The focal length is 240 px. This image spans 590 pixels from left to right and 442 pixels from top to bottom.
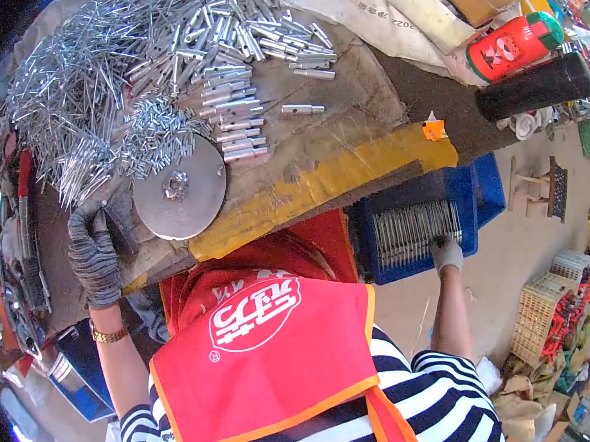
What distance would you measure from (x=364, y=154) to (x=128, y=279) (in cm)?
34.5

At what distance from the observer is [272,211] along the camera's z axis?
274 millimetres

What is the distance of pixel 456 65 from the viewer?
0.266 m

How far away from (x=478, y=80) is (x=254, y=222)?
43.0cm

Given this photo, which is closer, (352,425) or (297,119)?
(352,425)

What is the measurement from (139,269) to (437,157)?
1.391 feet

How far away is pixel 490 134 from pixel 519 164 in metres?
1.013

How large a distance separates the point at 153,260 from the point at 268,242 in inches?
7.17

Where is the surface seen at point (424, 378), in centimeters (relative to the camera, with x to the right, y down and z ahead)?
(12.7, 16.2, 18.0)

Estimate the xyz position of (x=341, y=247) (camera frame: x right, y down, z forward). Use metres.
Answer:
(0.080, 0.046, 0.409)

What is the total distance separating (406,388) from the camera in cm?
16.0

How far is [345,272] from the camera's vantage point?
1.281 ft

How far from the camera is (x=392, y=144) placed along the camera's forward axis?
27.4 cm

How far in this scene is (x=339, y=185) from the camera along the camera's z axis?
274 millimetres

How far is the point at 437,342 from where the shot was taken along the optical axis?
13.36 inches

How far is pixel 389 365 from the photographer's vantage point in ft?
0.655

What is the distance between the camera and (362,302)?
8.03 inches

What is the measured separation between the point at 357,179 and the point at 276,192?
0.095 meters

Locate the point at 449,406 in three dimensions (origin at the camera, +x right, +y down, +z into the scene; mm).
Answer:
(140, 178, 142)
